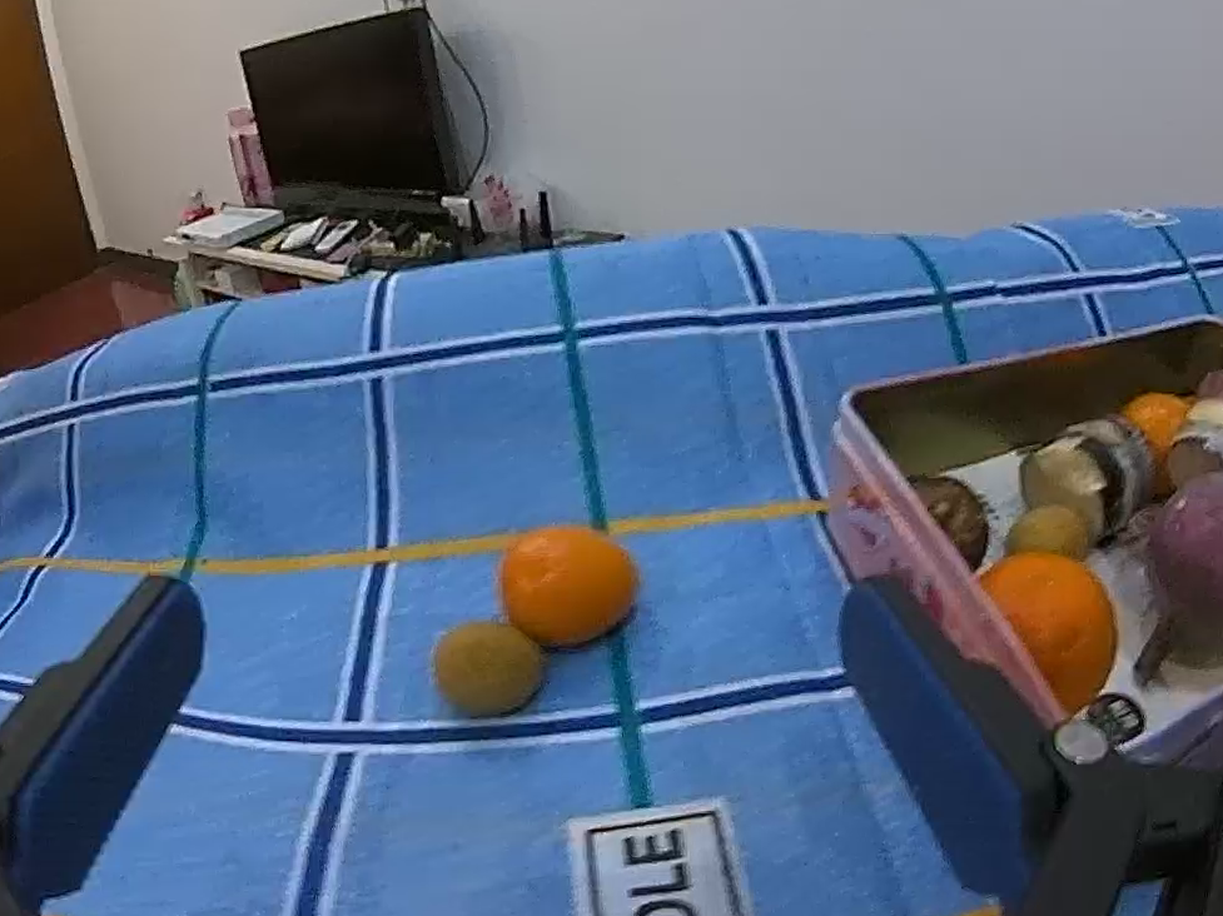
Looking at the picture, what's the actual width of the small brown-green kiwi at (488, 668)?
Answer:
31 millimeters
How distant is the small brown-green kiwi at (488, 668) from the pink metal tin at (903, 546)?
Answer:
115 millimeters
Range to the pink metal tin at (903, 546)?
Answer:
182 millimeters
